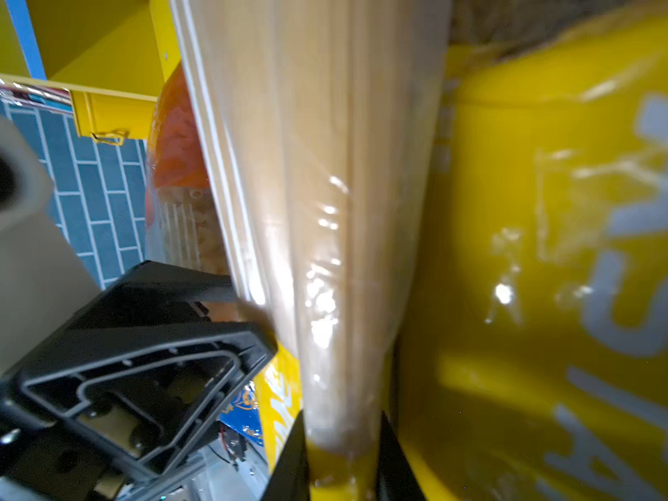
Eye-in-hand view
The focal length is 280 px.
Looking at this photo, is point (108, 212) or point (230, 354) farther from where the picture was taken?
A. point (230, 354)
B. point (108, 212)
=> B
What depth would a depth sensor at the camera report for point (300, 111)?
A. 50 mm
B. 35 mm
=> A
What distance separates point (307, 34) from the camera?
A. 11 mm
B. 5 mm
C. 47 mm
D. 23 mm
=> C
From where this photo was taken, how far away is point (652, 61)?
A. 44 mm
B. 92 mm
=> A
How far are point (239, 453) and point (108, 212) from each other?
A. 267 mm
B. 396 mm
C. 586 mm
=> C
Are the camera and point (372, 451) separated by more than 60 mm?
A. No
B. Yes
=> B
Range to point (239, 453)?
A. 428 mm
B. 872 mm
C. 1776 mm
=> A
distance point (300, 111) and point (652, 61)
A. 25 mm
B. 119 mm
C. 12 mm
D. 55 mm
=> D
